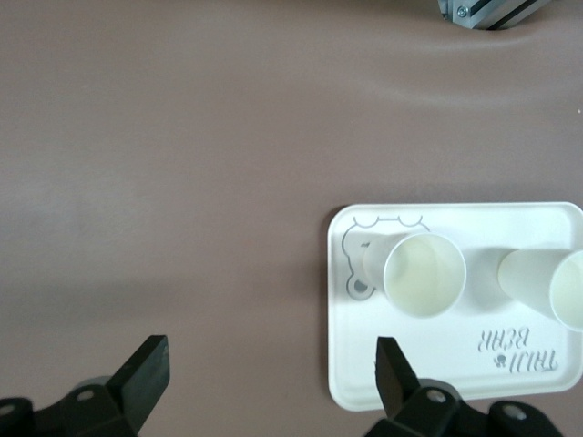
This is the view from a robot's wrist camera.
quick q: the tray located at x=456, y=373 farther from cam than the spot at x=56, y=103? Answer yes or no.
Yes
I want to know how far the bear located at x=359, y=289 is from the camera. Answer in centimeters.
~38.1cm
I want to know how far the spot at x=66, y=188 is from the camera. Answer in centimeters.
~34.1cm
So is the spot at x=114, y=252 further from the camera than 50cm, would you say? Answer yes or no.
No
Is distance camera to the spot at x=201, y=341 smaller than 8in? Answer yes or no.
No
